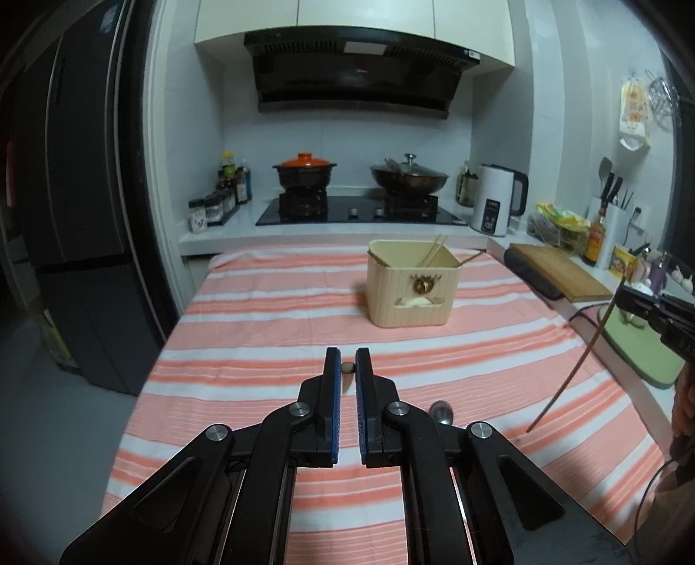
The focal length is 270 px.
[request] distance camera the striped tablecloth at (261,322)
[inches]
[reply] Roughly 19.6 inches from the viewpoint.
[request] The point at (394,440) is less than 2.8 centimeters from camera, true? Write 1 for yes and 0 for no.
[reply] 0
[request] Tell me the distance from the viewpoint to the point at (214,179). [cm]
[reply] It's 100.4 centimeters away.
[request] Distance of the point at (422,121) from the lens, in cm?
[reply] It's roughly 112.1 centimeters from the lens.
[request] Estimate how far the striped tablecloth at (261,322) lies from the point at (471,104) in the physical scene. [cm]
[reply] It's about 145.4 centimeters.
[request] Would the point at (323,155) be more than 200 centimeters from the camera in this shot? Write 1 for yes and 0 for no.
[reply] 0
